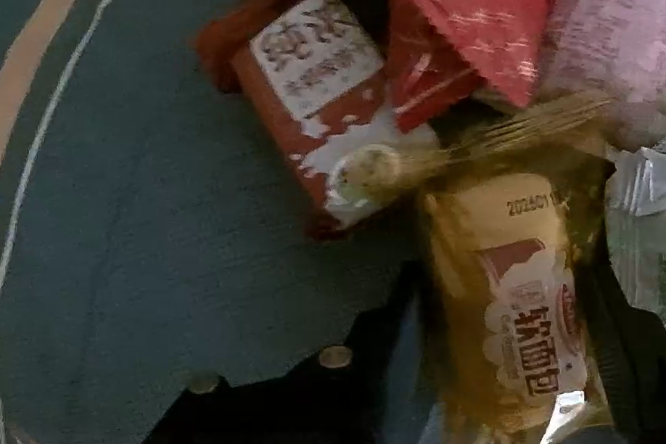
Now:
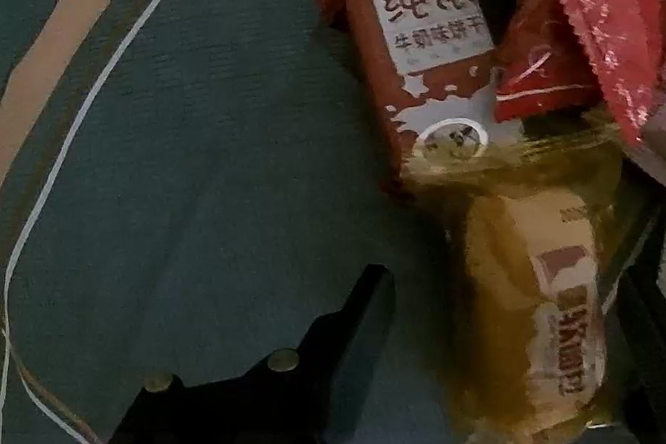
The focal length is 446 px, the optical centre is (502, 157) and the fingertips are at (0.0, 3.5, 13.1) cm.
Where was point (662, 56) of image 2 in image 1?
[545, 9]
